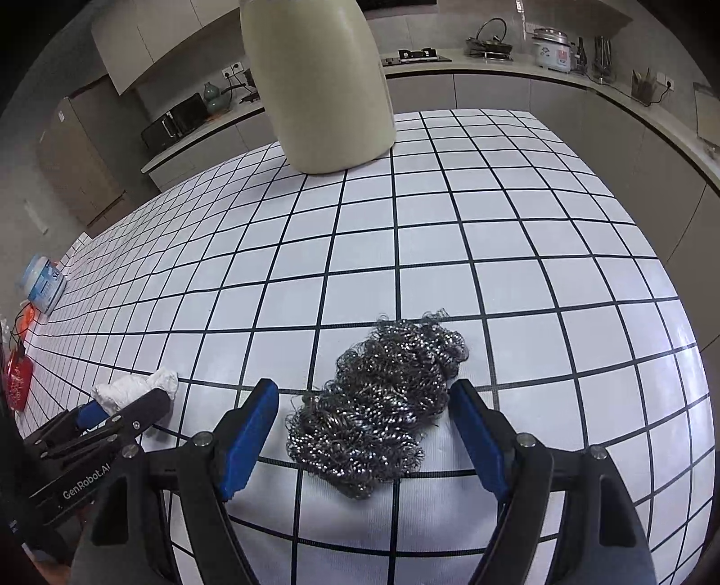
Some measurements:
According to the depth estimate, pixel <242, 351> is 16 cm from the camera.
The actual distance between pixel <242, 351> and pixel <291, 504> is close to 10 cm.
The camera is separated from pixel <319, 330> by 16 cm.
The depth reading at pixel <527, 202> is 18 cm.
